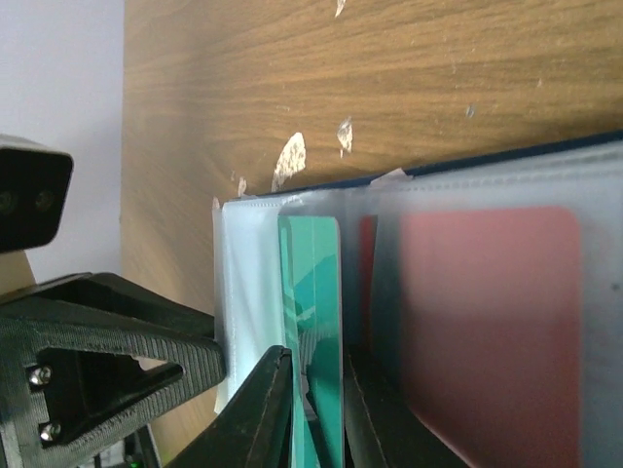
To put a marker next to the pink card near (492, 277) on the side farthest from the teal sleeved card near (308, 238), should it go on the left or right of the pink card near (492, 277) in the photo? right
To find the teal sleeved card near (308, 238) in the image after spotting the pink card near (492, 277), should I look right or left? left
